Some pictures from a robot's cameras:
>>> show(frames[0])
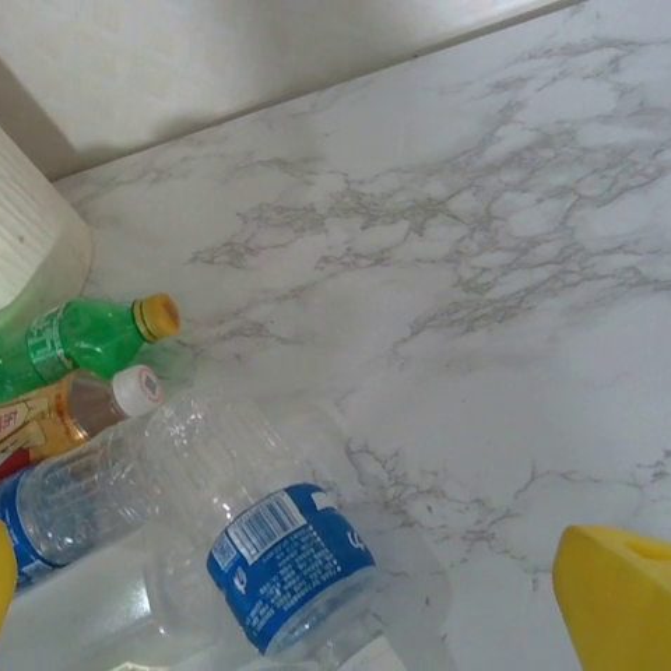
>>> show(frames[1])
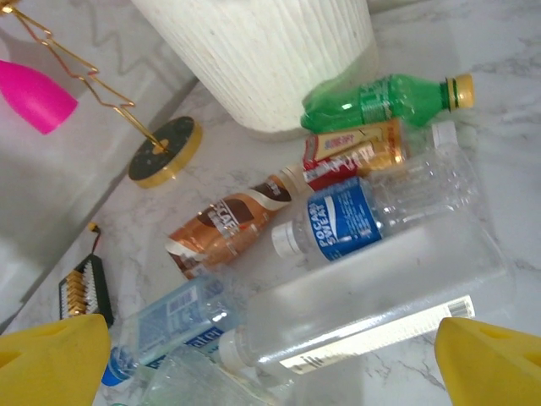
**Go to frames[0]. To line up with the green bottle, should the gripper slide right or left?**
left

